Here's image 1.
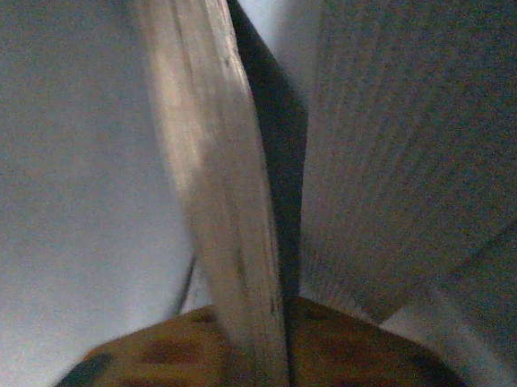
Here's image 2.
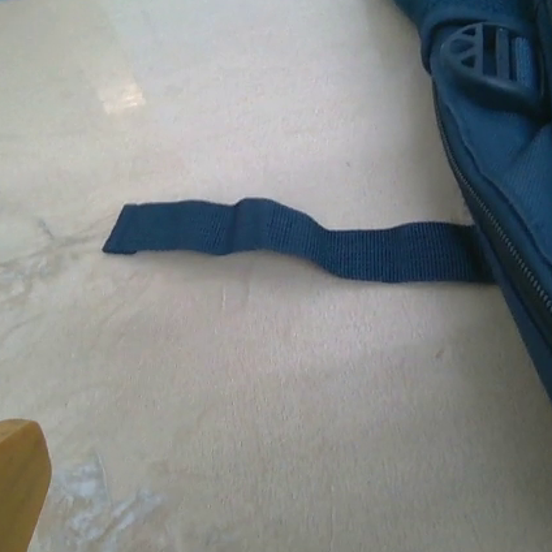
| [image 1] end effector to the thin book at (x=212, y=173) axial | 0.4in |
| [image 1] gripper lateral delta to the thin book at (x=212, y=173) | left by 0.5in |
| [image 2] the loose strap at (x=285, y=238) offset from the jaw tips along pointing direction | 3.9in |
